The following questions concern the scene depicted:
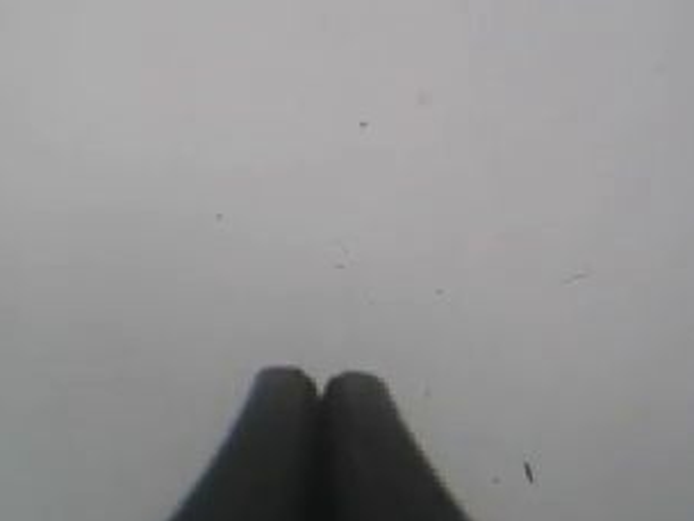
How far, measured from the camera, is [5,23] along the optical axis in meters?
0.312

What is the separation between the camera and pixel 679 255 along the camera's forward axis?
1.013 ft

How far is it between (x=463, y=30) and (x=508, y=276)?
0.071 meters

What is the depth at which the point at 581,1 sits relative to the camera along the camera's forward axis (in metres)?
0.317

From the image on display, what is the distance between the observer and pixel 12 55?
311mm

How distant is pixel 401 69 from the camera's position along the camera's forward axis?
12.33 inches

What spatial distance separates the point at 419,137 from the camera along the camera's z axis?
0.311 m

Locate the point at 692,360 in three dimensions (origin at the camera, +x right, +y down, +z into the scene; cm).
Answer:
(9.2, 2.6, 30.6)

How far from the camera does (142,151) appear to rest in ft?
1.013

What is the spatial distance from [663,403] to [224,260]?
0.403 feet

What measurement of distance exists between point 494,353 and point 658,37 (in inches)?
3.98

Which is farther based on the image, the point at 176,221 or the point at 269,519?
the point at 176,221

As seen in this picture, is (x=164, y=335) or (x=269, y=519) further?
(x=164, y=335)

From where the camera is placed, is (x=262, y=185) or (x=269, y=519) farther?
(x=262, y=185)

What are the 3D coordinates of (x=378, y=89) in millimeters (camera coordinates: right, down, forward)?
(9, -48, 312)

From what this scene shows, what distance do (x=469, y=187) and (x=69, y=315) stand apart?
114 mm

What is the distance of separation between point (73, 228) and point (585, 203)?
5.54 inches

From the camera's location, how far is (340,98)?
1.023ft

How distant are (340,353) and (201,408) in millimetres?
40

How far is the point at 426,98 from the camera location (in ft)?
1.025

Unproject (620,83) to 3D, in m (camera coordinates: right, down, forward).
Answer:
(0.077, -0.050, 0.314)
